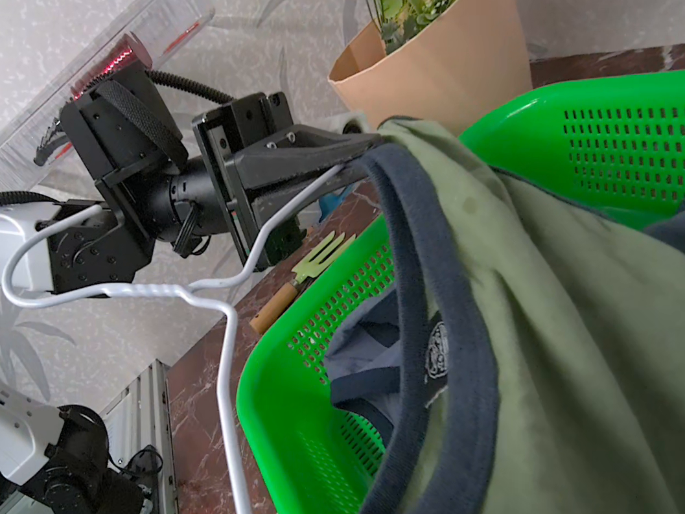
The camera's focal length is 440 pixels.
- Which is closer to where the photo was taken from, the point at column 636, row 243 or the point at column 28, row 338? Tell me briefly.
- Looks like the point at column 636, row 243.
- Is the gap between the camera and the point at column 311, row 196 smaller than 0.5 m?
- yes
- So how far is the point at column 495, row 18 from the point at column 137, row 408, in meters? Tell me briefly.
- approx 0.681 m
